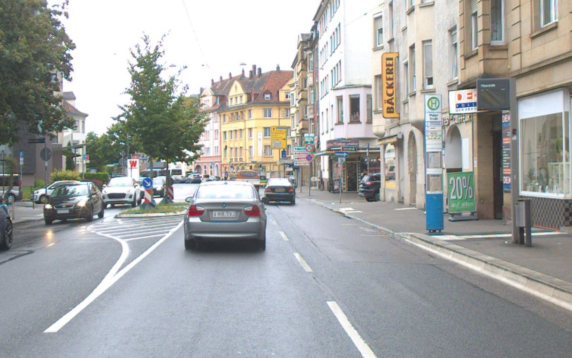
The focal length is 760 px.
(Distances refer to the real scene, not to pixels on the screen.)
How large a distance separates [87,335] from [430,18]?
992 inches

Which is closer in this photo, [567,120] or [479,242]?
[479,242]

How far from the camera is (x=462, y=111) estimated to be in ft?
76.9

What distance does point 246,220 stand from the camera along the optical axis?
15.0m

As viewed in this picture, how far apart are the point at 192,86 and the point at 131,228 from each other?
29.5 ft

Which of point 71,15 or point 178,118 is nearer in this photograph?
point 178,118

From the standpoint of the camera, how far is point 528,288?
11.5 meters

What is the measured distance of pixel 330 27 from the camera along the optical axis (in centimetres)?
6436

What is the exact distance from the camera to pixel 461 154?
28557 millimetres

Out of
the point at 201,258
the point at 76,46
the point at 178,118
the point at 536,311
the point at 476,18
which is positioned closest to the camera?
the point at 536,311

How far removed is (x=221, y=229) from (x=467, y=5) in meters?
12.7

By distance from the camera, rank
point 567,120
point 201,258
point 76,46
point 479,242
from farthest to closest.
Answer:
point 76,46, point 567,120, point 479,242, point 201,258

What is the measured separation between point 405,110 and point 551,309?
87.4ft

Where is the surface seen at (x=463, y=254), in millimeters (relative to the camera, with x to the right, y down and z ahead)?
(3474, 1415, 15044)

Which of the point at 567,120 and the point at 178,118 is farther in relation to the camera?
the point at 178,118

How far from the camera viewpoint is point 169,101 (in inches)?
1194

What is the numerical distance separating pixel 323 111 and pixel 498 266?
2353 inches

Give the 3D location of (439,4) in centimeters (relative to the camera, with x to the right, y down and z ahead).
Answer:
(592, -640, 2933)

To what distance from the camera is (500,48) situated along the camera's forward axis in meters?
21.8

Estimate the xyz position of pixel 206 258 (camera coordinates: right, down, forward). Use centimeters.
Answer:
(-154, 146, 1451)

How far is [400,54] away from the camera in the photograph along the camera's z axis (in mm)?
36576

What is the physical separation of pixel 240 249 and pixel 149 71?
16.6 m

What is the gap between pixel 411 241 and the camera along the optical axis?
19588 mm
